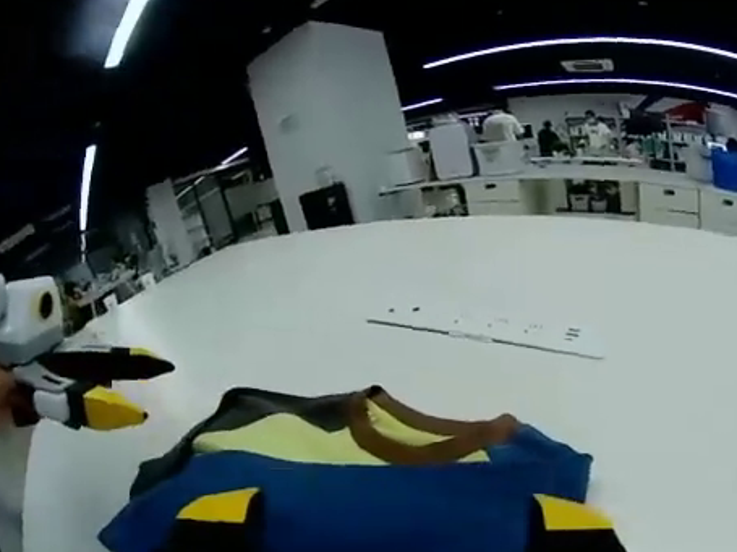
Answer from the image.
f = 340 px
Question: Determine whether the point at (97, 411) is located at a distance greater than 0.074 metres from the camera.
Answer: yes

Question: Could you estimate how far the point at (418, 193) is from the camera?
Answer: ~3.02 metres

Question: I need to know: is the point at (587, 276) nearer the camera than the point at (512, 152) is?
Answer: yes

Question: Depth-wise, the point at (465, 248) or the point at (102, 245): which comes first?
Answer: the point at (465, 248)

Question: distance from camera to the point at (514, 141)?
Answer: ~2.03 metres

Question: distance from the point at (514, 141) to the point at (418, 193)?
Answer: ~1.13 metres

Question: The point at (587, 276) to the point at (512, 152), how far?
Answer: ~1.91 metres

